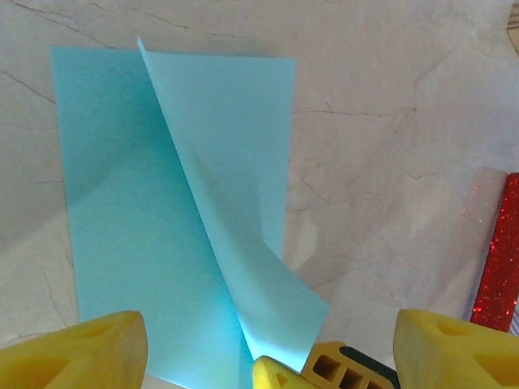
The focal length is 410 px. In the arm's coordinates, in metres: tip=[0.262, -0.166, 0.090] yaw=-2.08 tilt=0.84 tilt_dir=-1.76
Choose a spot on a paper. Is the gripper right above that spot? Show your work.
Paper: at (179, 251)
Going straight down, the gripper lands at: (115, 249)
Offset right in the image: about 0.025 m
Offset up in the image: about -0.009 m
Image right, in the arm's axes = (cos(yaw), sin(yaw)) = (cos(-2.08), sin(-2.08)) = (-0.487, -0.873)
Image up, in the arm's axes = (-sin(yaw), cos(yaw)) = (0.873, -0.487)
Move = offset right * image right + offset up * image up = 0.025 * (-0.487, -0.873) + (-0.009) * (0.873, -0.487) = (-0.020, -0.017) m
Goal = tip + move = (0.262, -0.166) + (-0.020, -0.017) = (0.242, -0.183) m
Distance to move = sqrt((-0.020)^2 + (-0.017)^2) = 0.026 m
Lined up (within 0.02 m)? 0.026 >= 0.02, so no
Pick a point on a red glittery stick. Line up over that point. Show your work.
Red glittery stick: at (507, 259)
Going straight down, the gripper lands at: (115, 249)
Offset right in the image: about 0.422 m
Offset up in the image: about -0.131 m
Image right, in the arm's axes = (cos(yaw), sin(yaw)) = (cos(-2.08), sin(-2.08)) = (-0.487, -0.873)
Image up, in the arm's axes = (-sin(yaw), cos(yaw)) = (0.873, -0.487)
Move = offset right * image right + offset up * image up = 0.422 * (-0.487, -0.873) + (-0.131) * (0.873, -0.487) = (-0.320, -0.305) m
Goal = tip + move = (0.262, -0.166) + (-0.320, -0.305) = (-0.058, -0.471) m
Distance to move = sqrt((-0.320)^2 + (-0.305)^2) = 0.442 m
Lined up already (within 0.02 m)? 0.442 >= 0.02, so no
